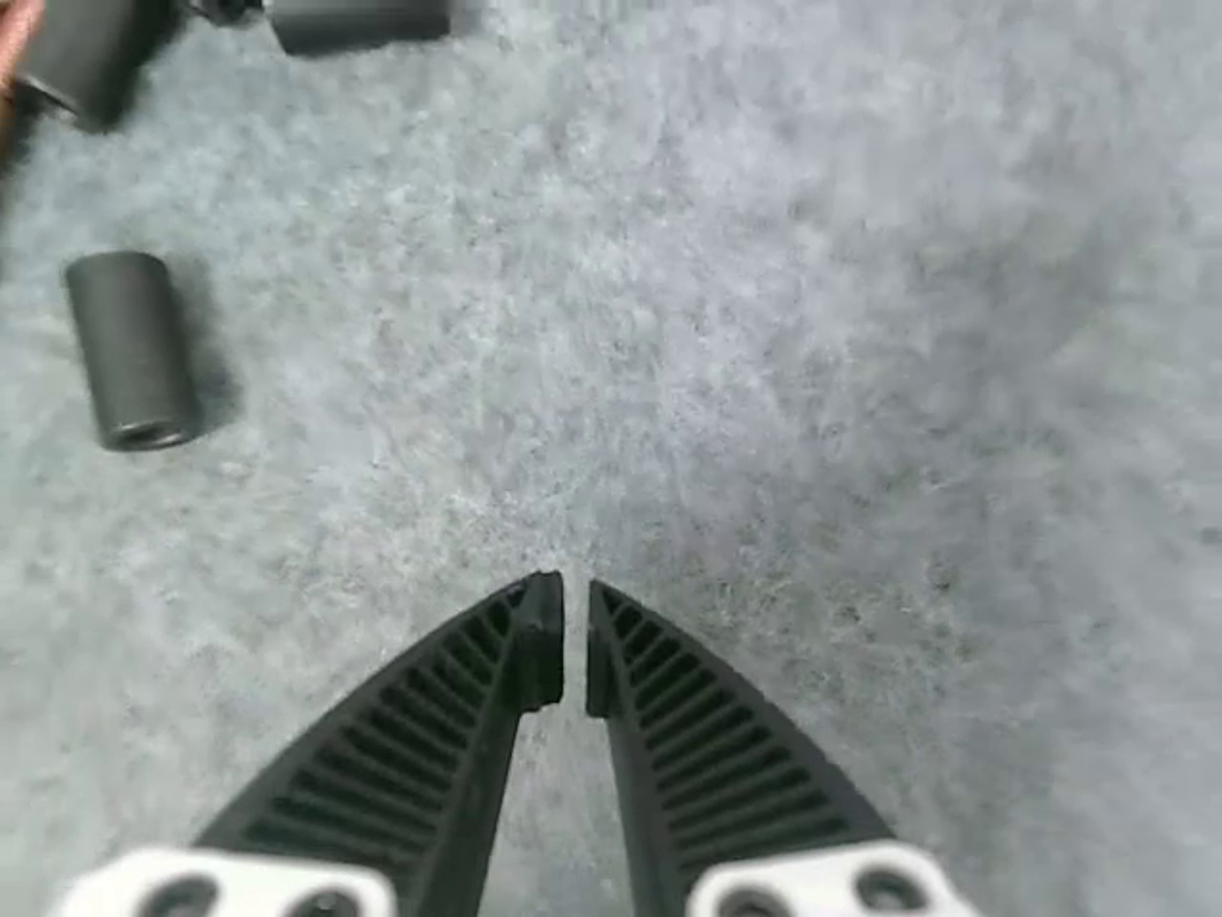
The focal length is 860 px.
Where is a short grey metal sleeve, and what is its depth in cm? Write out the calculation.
Position in the image: (125, 310)
Edges: (113, 253), (155, 447)
Size in the image = √((155 - 113)² + (447 - 253)²) = 198 px
True size ≈ 3.7 cm
Depth = focal length · true size / size in the image = 860 · 3.7 / 198 = 16.1 cm
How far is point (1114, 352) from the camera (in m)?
0.181
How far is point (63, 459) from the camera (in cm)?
16.6
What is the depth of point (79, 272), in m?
0.160
